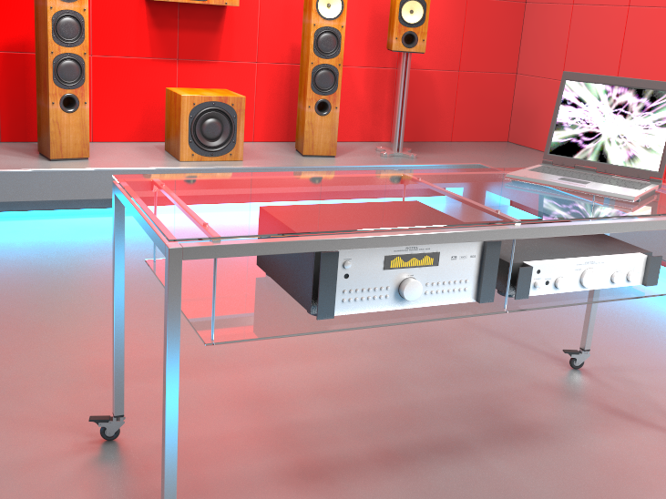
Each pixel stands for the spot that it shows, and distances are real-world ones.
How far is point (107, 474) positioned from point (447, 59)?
4.31 metres

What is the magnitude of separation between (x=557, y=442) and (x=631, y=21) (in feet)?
11.3

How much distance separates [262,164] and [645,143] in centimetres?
258

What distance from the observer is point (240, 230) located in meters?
1.50

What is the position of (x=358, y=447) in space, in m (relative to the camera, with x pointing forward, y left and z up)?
(2.13, -0.07, -0.52)

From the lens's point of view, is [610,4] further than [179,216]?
Yes

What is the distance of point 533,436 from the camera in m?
2.25

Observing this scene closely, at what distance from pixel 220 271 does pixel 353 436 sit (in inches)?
24.1

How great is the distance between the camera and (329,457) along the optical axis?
207 cm

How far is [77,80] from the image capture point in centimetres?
409

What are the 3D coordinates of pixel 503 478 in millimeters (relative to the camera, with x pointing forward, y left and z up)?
(2034, -426, -573)

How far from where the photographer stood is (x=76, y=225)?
155 inches

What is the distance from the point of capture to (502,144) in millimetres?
5854

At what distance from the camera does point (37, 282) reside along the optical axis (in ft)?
10.3

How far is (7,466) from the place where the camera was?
6.32 feet

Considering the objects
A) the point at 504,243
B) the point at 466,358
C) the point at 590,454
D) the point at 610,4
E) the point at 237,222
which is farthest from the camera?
the point at 610,4

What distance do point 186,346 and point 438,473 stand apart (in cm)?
101

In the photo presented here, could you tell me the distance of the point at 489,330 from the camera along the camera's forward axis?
299cm

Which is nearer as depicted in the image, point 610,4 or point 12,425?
point 12,425

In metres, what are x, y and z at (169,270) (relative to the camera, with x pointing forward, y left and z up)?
(1.43, 0.29, -0.04)

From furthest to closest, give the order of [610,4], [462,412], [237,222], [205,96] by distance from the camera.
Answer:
[610,4] > [205,96] > [462,412] > [237,222]

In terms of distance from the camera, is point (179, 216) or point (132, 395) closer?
point (179, 216)

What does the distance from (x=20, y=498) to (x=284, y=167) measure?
9.33 ft
